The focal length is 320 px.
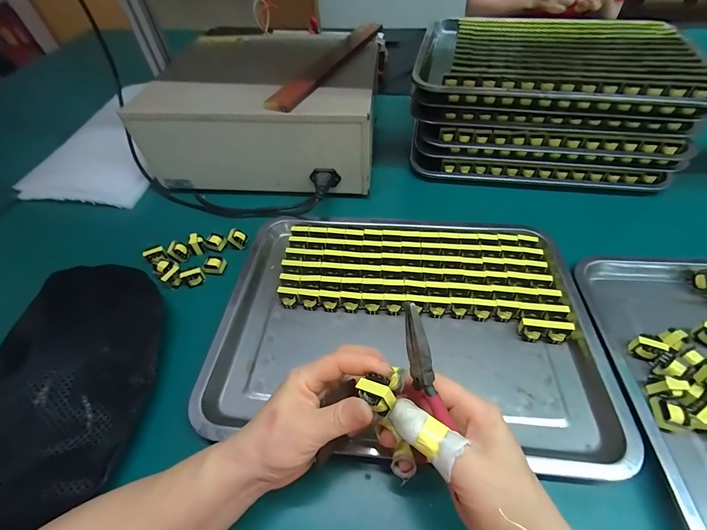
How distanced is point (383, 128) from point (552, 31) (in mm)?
314

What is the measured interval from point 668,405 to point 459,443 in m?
0.241

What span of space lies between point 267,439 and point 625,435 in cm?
29.2

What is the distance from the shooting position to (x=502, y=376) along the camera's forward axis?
324 millimetres

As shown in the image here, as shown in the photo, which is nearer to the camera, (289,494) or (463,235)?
(289,494)

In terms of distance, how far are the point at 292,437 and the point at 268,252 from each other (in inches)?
10.60

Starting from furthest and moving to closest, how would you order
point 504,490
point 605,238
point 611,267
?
point 605,238 → point 611,267 → point 504,490

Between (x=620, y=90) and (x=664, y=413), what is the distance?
38.1 centimetres

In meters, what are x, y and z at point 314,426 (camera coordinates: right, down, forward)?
(-0.026, 0.107, 0.213)

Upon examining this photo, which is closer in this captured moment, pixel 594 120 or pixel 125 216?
pixel 594 120

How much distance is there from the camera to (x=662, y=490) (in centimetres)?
24.6

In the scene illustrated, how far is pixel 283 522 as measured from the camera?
256 millimetres

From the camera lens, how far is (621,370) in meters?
0.305

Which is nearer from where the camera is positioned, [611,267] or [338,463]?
[338,463]

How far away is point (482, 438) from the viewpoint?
198mm

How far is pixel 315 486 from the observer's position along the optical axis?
0.272 m

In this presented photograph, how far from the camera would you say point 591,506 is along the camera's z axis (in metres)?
0.250

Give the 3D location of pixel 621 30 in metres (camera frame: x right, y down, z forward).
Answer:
(0.427, -0.375, 0.516)

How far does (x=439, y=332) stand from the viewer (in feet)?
1.185

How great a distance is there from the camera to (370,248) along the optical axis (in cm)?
42.1

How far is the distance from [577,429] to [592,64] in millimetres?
470

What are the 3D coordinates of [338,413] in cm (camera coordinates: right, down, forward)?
(-1.0, 9.8, 21.3)

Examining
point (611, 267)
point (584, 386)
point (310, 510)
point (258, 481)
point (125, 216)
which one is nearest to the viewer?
point (258, 481)
